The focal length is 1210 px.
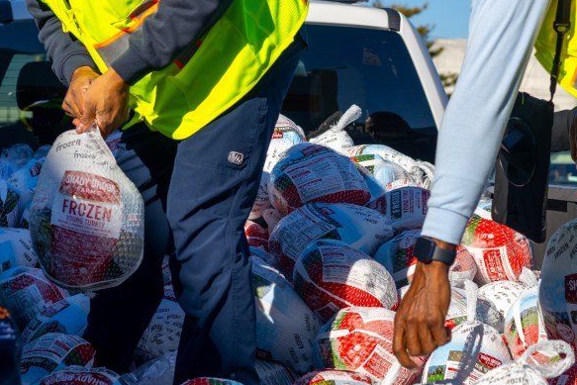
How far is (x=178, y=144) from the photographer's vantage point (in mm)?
3319

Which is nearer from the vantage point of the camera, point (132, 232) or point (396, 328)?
point (396, 328)

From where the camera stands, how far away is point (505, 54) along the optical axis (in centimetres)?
250

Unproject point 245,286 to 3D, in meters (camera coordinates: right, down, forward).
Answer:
(-0.11, 0.25, 3.22)

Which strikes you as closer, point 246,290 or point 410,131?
point 246,290

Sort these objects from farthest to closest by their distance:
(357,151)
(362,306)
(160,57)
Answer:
(357,151) → (362,306) → (160,57)

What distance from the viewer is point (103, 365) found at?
11.5ft

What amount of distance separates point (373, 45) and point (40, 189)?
93.2 inches

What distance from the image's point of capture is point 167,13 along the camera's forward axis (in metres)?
3.03

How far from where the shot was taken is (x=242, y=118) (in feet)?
10.6

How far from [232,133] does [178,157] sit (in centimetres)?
17

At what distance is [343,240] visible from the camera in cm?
412

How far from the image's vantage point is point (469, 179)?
2515 mm

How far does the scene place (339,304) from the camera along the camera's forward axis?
146 inches

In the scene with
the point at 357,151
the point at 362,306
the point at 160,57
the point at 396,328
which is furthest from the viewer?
the point at 357,151

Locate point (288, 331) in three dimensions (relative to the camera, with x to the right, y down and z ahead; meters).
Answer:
(0.00, 0.41, 3.57)

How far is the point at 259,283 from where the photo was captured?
3709 millimetres

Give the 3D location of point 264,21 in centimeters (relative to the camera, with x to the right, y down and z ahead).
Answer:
(-6, -47, 330)

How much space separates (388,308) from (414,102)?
5.77 feet

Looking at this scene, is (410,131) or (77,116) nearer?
(77,116)

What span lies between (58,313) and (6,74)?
1.57m

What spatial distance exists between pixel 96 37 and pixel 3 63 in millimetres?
1852

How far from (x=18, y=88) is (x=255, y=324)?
2.18m
